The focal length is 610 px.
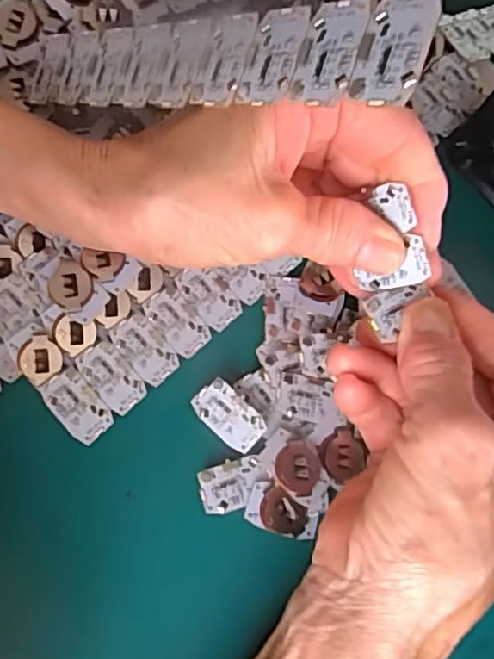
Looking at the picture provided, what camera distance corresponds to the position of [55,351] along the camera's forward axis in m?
0.243

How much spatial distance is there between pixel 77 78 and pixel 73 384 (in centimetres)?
12.1

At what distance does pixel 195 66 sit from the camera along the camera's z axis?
0.639 ft

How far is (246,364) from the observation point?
262 millimetres

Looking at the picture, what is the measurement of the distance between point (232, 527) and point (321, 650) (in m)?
0.066

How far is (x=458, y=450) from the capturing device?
0.183 metres

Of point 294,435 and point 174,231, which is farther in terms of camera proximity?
point 294,435

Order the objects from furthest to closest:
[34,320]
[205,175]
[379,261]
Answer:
[34,320], [379,261], [205,175]

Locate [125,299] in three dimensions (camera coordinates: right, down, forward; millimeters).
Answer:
(-53, -13, 254)

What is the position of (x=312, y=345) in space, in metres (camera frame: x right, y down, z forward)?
(0.026, 0.006, 0.256)

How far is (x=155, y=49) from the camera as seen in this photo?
0.680 ft

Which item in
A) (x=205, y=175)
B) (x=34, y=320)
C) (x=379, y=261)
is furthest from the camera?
(x=34, y=320)

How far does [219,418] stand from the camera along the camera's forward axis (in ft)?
0.828

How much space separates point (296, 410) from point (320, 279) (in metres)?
0.059

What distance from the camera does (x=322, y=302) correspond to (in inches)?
10.50

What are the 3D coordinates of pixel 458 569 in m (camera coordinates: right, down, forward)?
(0.056, 0.065, 0.175)

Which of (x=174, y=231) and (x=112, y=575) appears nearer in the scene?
(x=174, y=231)

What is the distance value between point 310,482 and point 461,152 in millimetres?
170

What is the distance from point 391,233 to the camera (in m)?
0.217

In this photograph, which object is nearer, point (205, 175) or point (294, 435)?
point (205, 175)

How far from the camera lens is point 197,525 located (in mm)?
244

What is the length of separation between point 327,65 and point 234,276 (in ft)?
0.372

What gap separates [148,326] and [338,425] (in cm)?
8.8
